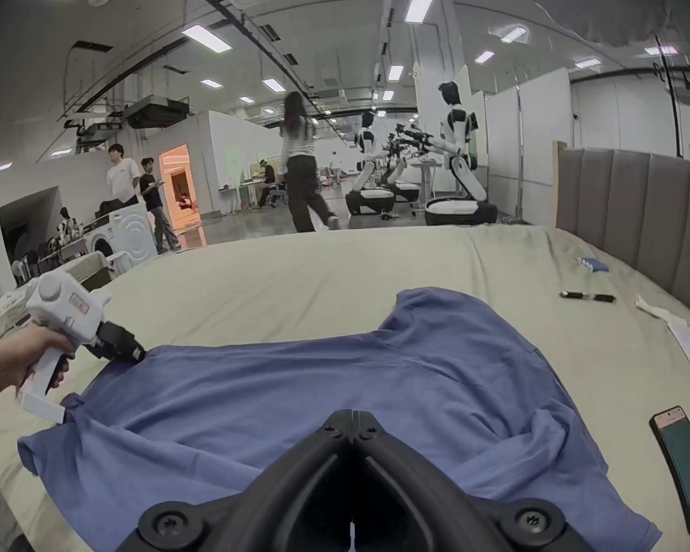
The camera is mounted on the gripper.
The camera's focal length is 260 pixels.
The camera's distance to the blue short-sleeved shirt located at (x=339, y=393) comes out to 25.3cm.
Comparing the spot at pixel (x=169, y=276) and the spot at pixel (x=494, y=290), the more distant object is the spot at pixel (x=169, y=276).
Between the spot at pixel (x=212, y=344) and the spot at pixel (x=513, y=378), the greater distance from the camera belongs to the spot at pixel (x=212, y=344).
